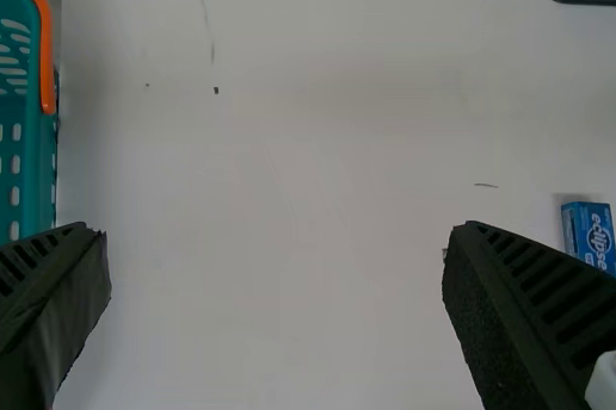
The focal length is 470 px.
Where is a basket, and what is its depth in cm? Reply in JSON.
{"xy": [41, 166], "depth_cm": 31.7}
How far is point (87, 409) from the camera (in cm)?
33.6
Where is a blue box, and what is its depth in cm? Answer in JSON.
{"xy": [591, 238], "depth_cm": 41.1}
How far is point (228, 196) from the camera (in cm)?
38.7
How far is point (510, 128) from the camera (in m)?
0.445
